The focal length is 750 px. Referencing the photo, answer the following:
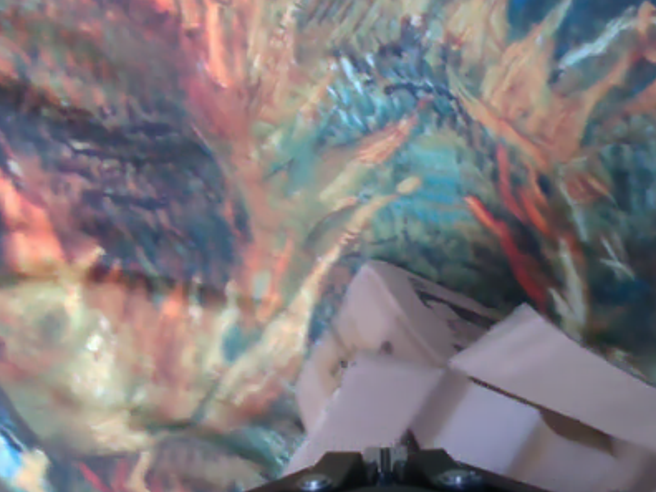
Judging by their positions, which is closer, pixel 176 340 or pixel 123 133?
pixel 123 133

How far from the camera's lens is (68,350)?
46.0cm

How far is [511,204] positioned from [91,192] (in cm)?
25.7

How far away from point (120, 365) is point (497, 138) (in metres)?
0.272

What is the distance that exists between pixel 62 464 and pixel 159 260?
15.1 cm

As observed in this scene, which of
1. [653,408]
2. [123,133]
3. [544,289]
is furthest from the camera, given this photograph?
[544,289]

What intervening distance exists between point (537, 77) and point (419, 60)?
0.079 m

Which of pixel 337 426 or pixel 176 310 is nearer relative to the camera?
pixel 337 426

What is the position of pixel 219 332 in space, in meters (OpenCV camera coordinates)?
(-0.067, 0.054, 0.475)

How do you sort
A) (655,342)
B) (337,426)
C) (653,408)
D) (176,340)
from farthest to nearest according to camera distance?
(655,342), (176,340), (653,408), (337,426)

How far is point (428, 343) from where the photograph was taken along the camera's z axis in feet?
1.253

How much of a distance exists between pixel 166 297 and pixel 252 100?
128mm

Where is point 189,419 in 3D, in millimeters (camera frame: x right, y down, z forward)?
(-89, 112, 494)

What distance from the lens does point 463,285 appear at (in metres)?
0.503

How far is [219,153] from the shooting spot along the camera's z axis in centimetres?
43.2

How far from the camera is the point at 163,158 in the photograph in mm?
426

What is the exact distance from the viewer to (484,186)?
0.479m

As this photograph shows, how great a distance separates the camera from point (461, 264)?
0.497m

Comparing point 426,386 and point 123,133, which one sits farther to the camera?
point 123,133

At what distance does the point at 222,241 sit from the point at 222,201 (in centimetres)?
2.4

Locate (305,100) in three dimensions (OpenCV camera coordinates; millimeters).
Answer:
(-13, -83, 433)

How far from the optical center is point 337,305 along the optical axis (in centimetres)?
48.6

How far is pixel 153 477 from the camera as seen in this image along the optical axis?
0.503m
